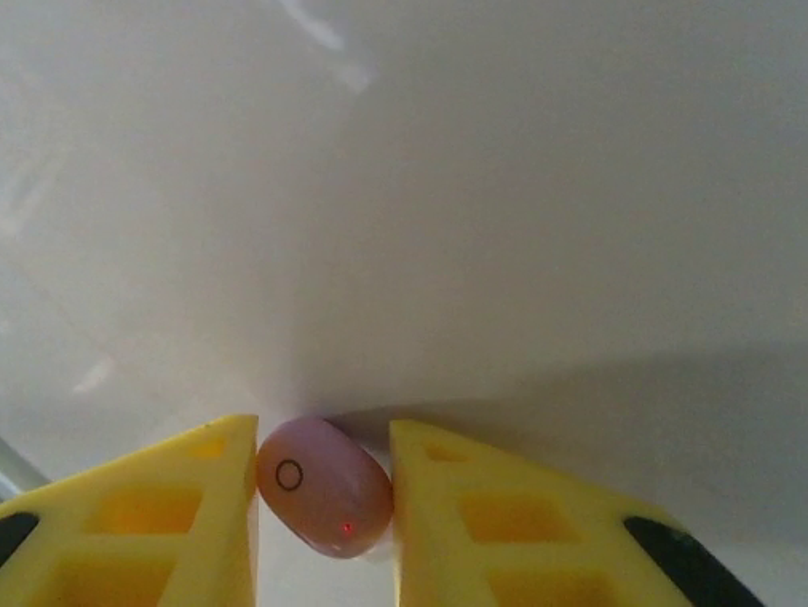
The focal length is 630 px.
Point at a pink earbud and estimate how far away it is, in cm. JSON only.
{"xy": [324, 486], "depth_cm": 8.5}
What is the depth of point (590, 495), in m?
0.067
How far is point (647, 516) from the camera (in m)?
0.064
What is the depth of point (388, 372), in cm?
8.7
